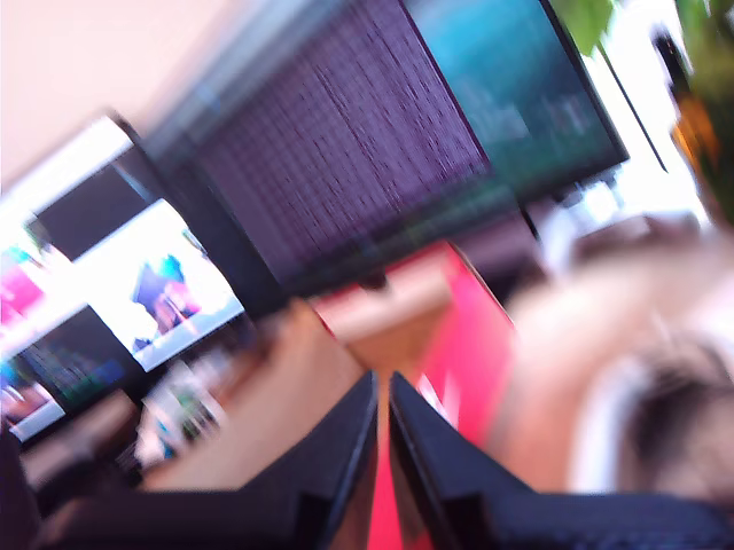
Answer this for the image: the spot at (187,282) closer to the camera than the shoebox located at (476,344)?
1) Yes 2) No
2
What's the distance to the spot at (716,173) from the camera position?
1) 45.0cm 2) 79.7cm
1
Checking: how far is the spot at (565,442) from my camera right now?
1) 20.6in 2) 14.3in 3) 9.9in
2
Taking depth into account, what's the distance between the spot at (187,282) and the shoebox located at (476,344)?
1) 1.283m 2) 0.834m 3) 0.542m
3
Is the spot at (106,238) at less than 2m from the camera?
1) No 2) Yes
2
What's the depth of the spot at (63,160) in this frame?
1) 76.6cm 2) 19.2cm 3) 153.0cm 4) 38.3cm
1
